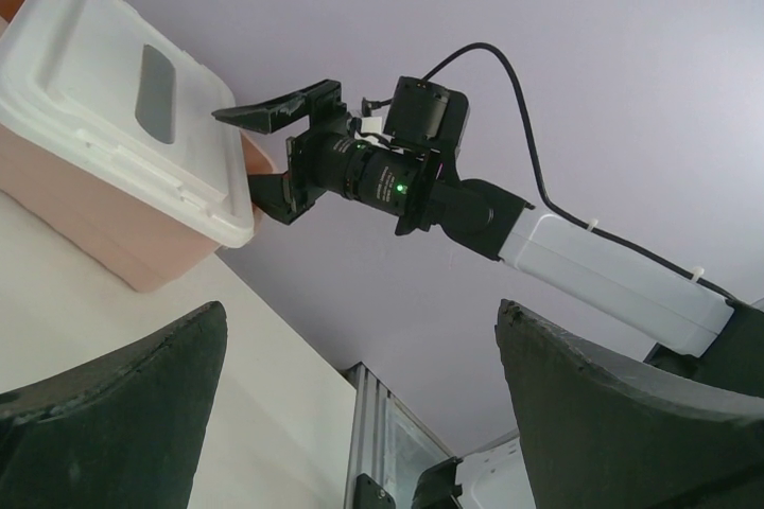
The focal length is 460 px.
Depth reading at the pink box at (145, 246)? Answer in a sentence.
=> In camera coordinates, the pink box has a depth of 17.1 inches.
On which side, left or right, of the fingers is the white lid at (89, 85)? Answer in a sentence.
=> With respect to the fingers, the white lid at (89, 85) is located on the left.
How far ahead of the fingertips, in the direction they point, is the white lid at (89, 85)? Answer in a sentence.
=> Ignoring sideways offset, the white lid at (89, 85) is ahead of the fingertips along the tool axis by 9.1 inches.
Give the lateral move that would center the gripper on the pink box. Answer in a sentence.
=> To be in line with the pink box, the fingertips should slide 8.2 inches to the left.
